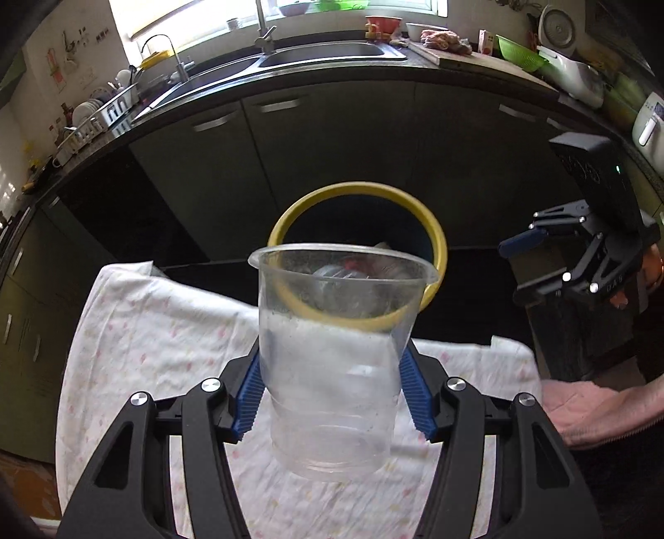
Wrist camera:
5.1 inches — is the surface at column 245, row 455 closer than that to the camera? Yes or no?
No
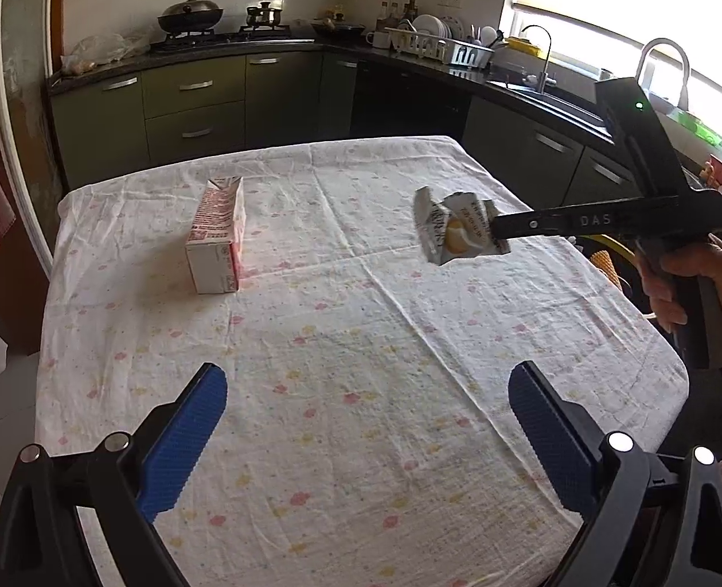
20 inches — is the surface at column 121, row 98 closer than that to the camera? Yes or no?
No
